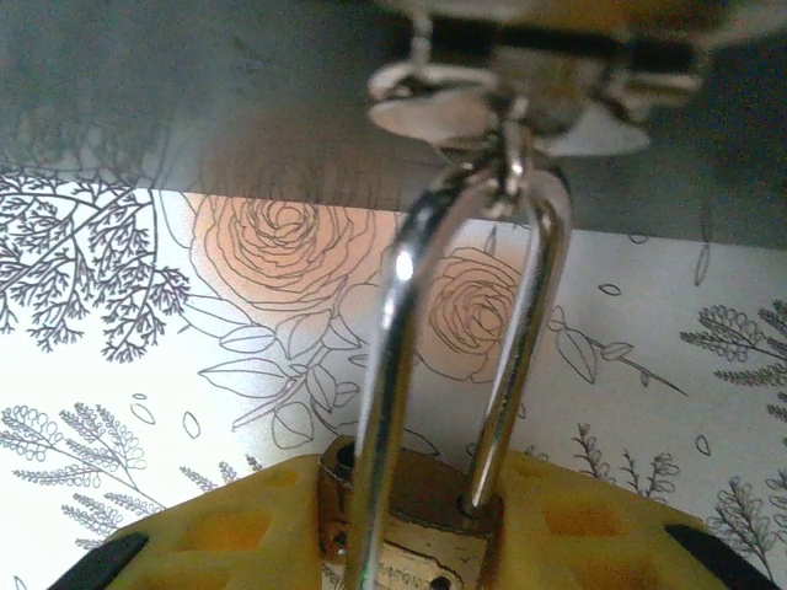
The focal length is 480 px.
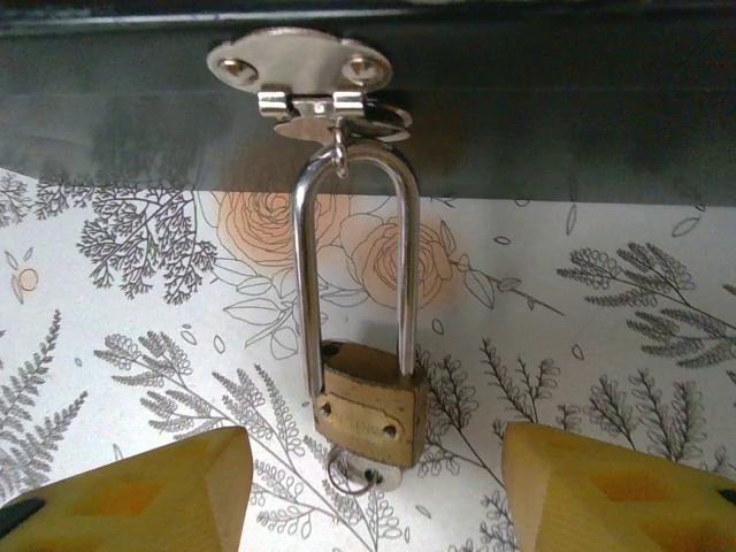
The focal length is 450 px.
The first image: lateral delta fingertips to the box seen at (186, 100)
Left by 2.8 centimeters.
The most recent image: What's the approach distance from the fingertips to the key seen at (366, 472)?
About 2.1 centimeters.
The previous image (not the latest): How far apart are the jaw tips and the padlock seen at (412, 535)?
About 2.2 centimeters.
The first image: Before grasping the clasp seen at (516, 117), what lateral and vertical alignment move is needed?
Right by 1.2 centimeters and up by 6.7 centimeters.
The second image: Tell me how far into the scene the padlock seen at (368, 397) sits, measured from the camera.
About 10.5 centimeters.
